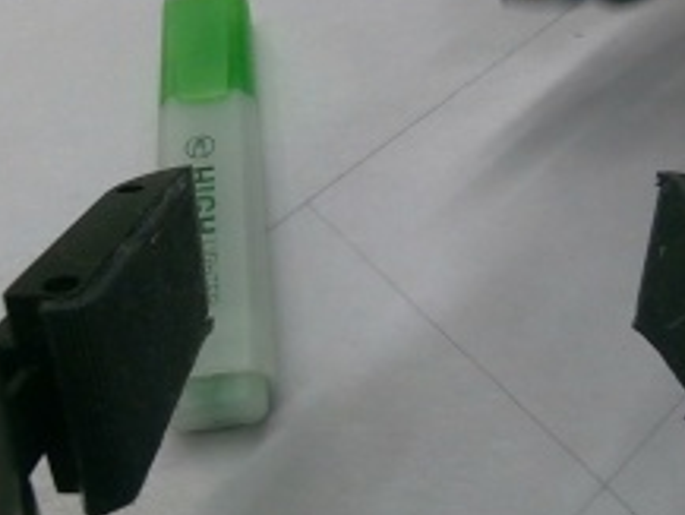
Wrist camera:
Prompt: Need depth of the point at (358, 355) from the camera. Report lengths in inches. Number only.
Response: 5.9

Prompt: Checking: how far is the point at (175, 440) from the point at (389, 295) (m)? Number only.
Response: 0.056

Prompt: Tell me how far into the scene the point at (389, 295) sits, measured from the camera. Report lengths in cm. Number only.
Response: 15.6

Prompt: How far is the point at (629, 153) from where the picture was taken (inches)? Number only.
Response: 6.7

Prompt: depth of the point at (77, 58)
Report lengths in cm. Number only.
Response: 19.9

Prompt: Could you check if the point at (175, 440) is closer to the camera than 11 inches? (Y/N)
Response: Y

